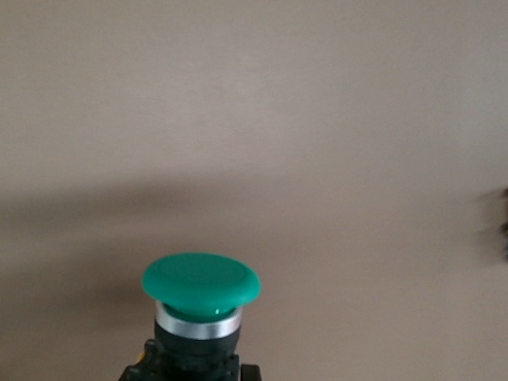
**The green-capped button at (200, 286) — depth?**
approximately 135 mm

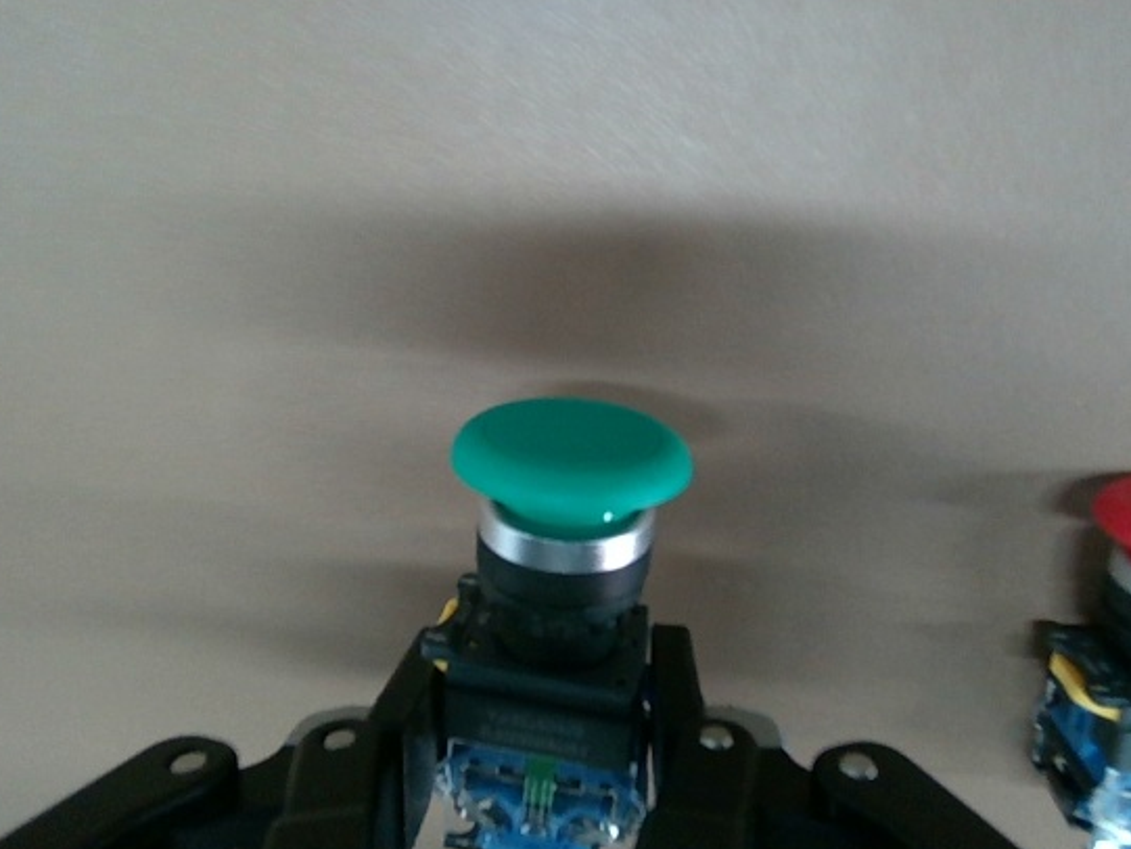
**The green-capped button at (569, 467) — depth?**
approximately 128 mm

